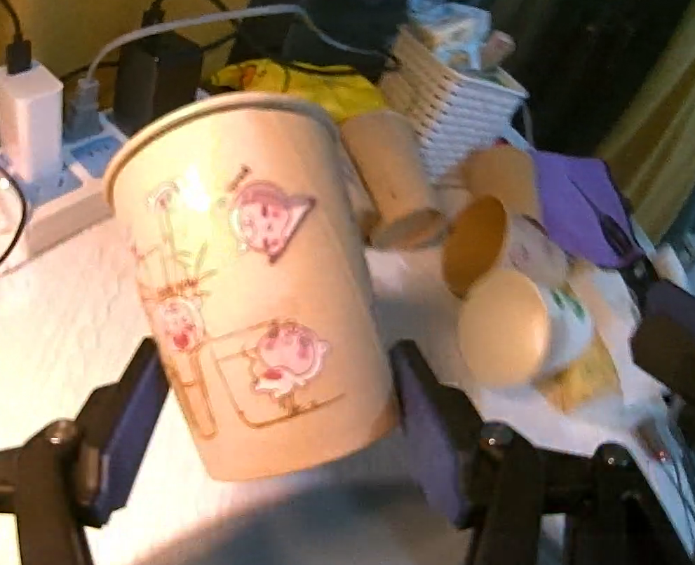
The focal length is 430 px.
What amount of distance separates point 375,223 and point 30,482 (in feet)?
0.868

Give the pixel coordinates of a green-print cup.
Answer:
(523, 327)

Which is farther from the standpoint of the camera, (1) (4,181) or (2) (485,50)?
(2) (485,50)

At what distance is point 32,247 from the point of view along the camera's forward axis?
0.194 m

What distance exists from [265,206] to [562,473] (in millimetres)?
90

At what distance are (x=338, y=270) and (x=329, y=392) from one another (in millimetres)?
29

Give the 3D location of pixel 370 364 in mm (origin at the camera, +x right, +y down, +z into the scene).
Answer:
(6, 20, 105)

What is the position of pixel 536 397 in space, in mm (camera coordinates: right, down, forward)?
(144, 87, 294)

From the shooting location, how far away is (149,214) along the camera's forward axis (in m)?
0.094

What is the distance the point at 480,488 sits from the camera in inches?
2.93

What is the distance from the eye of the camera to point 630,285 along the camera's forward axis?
0.415m

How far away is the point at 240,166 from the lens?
0.304 feet

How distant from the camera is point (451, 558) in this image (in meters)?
0.198

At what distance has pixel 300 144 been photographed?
101 millimetres

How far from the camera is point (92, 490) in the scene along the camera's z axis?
0.063 m

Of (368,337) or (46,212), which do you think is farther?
(46,212)

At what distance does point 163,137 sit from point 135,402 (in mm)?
64
